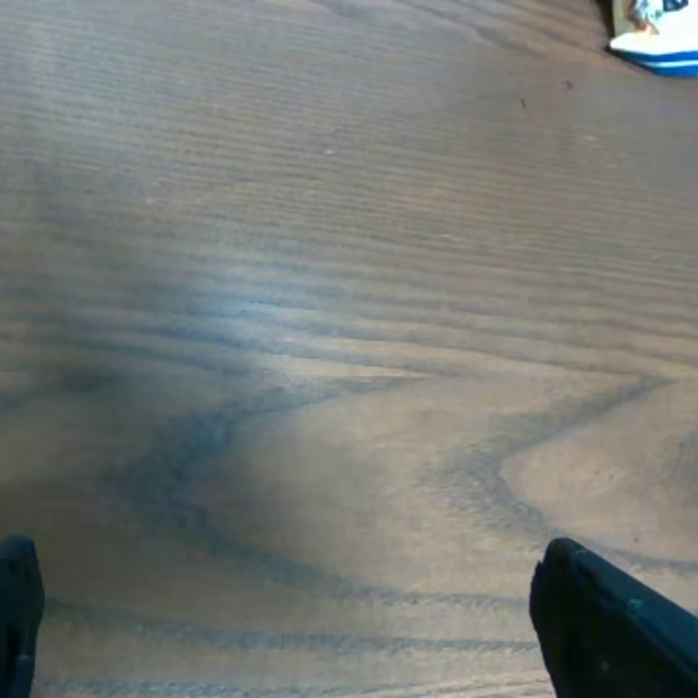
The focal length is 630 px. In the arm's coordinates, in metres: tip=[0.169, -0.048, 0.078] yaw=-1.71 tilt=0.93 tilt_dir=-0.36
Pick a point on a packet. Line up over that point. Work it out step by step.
Packet: pixel (687, 37)
Where the gripper would land: (185, 606)
Gap right in the image ≈ 0.247 m
Gap up in the image ≈ 0.289 m
Image right, in the arm's axes = (cos(yaw), sin(yaw)) = (cos(-1.71), sin(-1.71)) = (-0.139, -0.990)
Image up, in the arm's axes = (-sin(yaw), cos(yaw)) = (0.990, -0.139)
Move = gap right * image right + gap up * image up = 0.247 * (-0.139, -0.990) + 0.289 * (0.990, -0.139) = (0.252, -0.285) m
Goal = tip + move = (0.169, -0.048) + (0.252, -0.285) = (0.421, -0.333) m
Length of the move = sqrt(0.252^2 + (-0.285)^2) = 0.380 m
Lined up already (within 0.02 m)? 0.380 >= 0.02, so no
